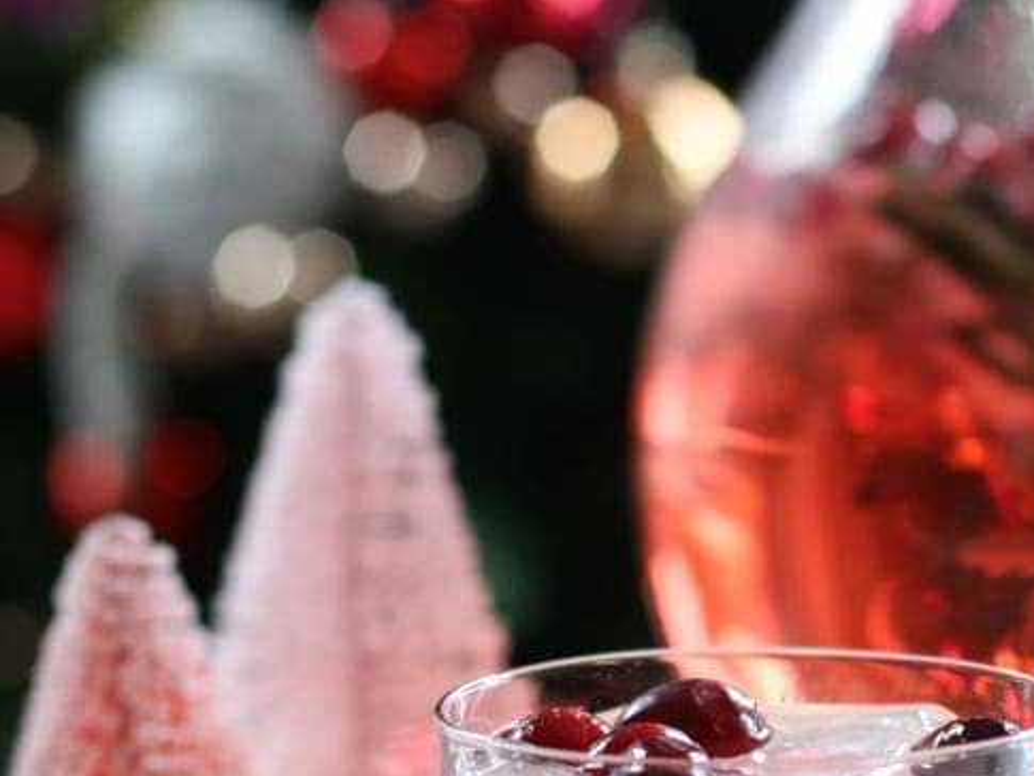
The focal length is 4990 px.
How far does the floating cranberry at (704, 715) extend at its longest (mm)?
18mm.
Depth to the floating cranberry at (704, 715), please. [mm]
622mm.
